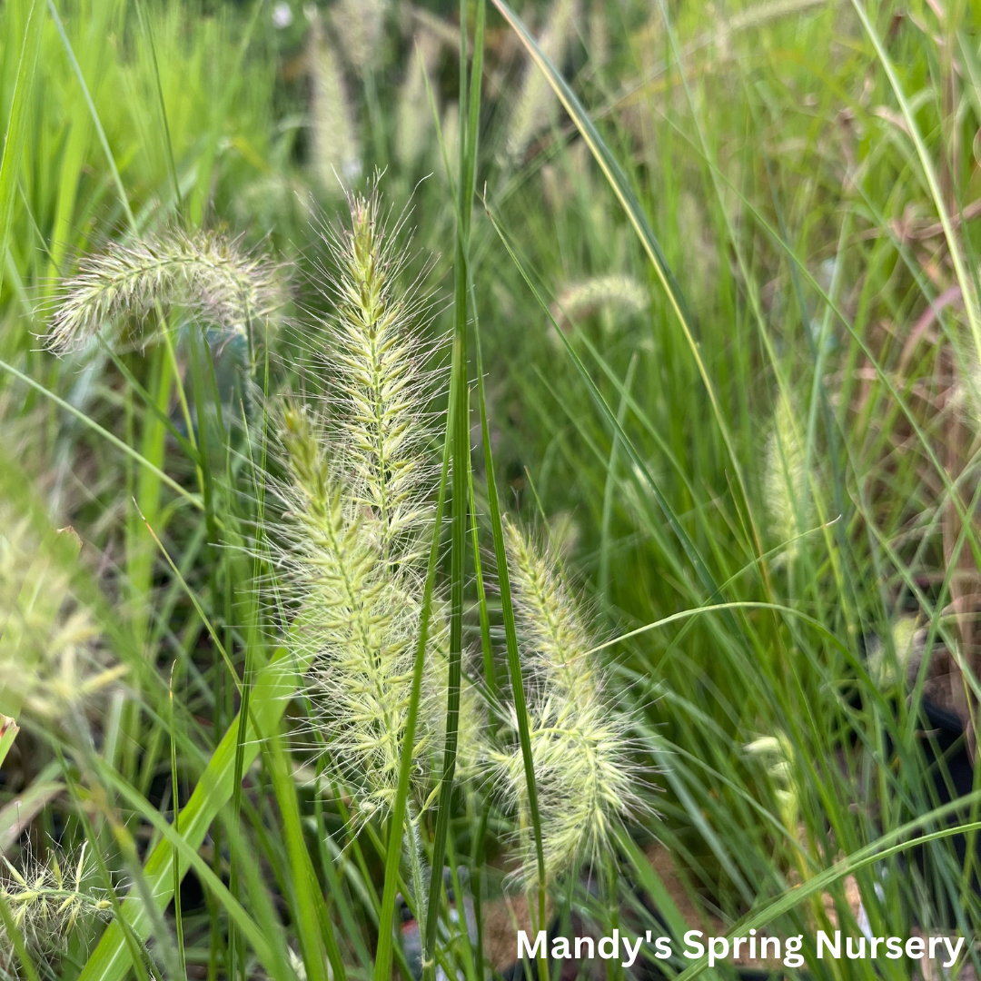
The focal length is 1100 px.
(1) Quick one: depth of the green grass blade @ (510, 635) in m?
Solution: 0.205 m
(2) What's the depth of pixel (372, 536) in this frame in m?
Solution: 0.207 m
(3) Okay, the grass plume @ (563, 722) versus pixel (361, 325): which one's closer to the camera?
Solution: pixel (361, 325)
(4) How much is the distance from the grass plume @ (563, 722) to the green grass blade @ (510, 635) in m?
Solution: 0.049 m
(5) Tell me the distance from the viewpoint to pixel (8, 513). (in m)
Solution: 0.171 m
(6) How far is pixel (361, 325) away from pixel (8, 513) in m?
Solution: 0.071 m
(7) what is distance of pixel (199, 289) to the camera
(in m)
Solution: 0.273 m
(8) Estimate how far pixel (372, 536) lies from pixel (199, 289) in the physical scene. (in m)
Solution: 0.101 m
